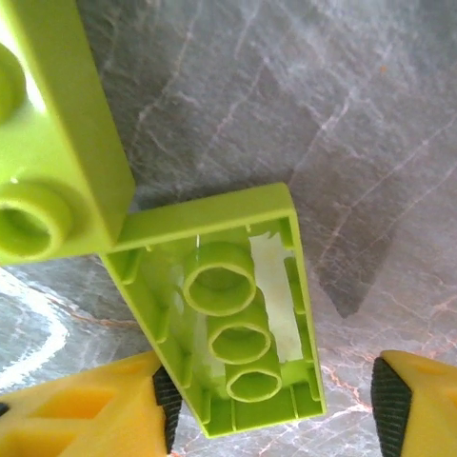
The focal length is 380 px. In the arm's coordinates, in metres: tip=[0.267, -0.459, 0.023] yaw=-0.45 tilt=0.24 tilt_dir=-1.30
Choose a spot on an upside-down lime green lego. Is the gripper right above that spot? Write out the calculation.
Upside-down lime green lego: at (239, 314)
Spot straight below the gripper: (277, 367)
Gap right in the image ≈ -0.007 m
Gap up in the image ≈ 0.026 m
Image right, in the arm's axes = (cos(yaw), sin(yaw)) = (cos(-0.45), sin(-0.45)) = (0.900, -0.435)
Image up, in the arm's axes = (-sin(yaw), cos(yaw)) = (0.435, 0.900)
Move = gap right × image right + gap up × image up = -0.007 × (0.900, -0.435) + 0.026 × (0.435, 0.900) = (0.005, 0.026) m
New position = tip + move = (0.267, -0.459) + (0.005, 0.026) = (0.272, -0.433) m
Distance to move = √(0.005² + 0.026²) = 0.026 m
Lined up (within 0.02 m)? 0.026 ≥ 0.02, so no
